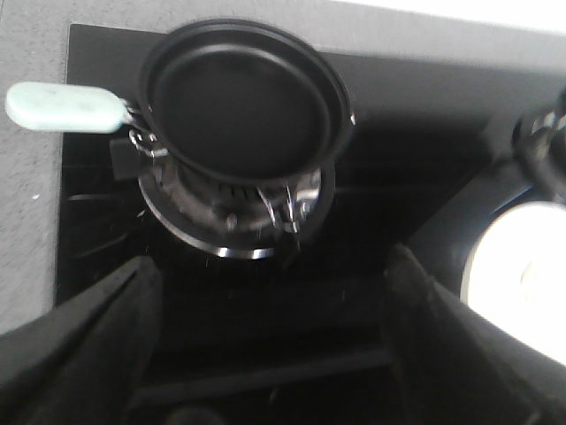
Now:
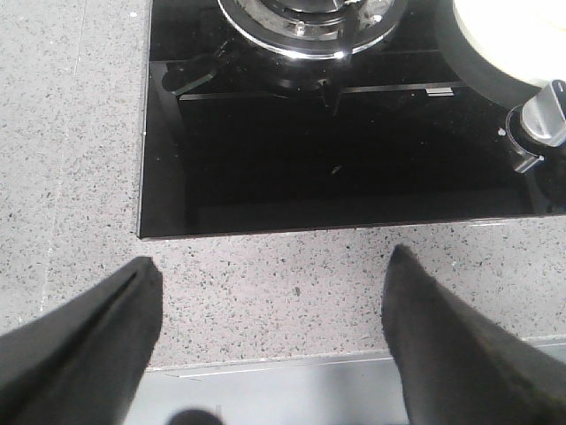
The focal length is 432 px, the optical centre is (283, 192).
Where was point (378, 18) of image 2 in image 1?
[308, 209]
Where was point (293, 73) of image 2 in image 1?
[224, 274]
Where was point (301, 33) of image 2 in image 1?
[233, 227]
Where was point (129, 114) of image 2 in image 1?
hidden
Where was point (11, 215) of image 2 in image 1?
out of view
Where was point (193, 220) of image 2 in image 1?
out of view
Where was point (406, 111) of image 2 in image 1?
[338, 315]
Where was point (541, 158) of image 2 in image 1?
hidden
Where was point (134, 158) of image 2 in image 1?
hidden
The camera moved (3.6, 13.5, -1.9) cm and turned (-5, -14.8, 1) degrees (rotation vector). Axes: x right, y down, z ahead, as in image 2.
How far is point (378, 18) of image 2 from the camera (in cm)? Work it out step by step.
Match in image 1: (308, 209)
Lens distortion: small
Corrected for the turn = (308, 209) rotated by (5, 14.8, -1) degrees = (424, 169)
Disparity in y = 169 - 18 = 151 px
Pixels from centre = 169 - 192 = -23 px
Depth = (focal length · move down - pixels from centre · move ahead) / disparity = (432 · 13.5 - (-23) · (-1.9)) / 151 = (5832 - 43.7) / 151 = 5788.3 / 151 = 38.3 cm
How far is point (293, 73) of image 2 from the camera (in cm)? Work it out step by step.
Match in image 1: (224, 274)
Lens distortion: small
Corrected for the turn = (224, 274) rotated by (5, 14.8, -1) degrees = (337, 235)
Disparity in y = 235 - 73 = 162 px
Pixels from centre = 235 - 192 = 43 px
Depth = (focal length · move down - pixels from centre · move ahead) / disparity = (432 · 13.5 - 43 · (-1.9)) / 162 = (5832 - (-81.7)) / 162 = 5913.7 / 162 = 36.5 cm
